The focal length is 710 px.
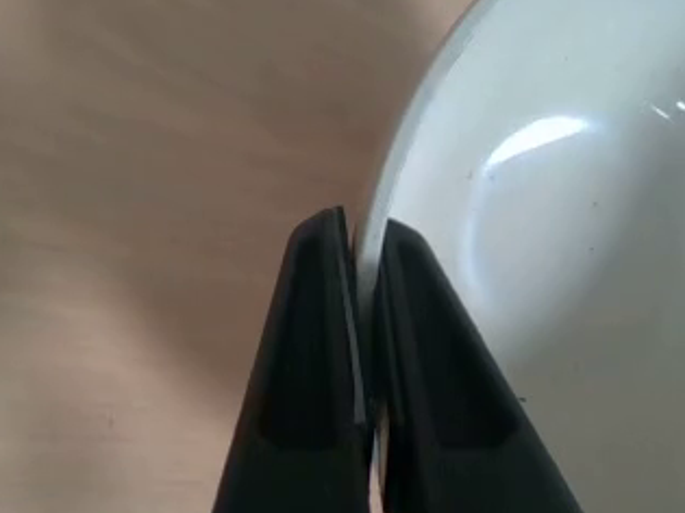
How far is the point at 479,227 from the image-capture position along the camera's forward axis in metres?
0.16

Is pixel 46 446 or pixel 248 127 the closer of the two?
pixel 46 446

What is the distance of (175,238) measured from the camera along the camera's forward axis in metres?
0.15

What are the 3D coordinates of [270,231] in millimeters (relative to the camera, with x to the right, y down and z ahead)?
(-18, -6, 173)

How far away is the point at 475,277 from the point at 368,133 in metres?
0.07

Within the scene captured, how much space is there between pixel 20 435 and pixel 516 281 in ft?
0.35

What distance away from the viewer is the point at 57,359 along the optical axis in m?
0.13

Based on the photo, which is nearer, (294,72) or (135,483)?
(135,483)

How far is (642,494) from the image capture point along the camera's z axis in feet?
0.51

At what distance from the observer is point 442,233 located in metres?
0.15

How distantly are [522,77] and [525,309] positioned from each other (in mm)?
51

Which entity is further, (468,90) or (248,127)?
(248,127)

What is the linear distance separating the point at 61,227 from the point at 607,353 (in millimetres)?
122

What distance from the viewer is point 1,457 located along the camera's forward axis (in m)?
0.12

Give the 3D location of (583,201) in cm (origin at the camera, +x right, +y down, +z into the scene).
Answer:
(5.3, -1.2, 16.1)

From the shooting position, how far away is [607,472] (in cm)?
15.7

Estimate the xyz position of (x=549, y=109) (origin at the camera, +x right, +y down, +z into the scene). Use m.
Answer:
(0.043, -0.031, 0.150)

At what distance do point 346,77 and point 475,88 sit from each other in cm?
7.5

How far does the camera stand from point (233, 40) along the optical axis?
0.589 ft

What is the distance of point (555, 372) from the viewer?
0.16 meters

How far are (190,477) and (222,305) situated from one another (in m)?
0.04
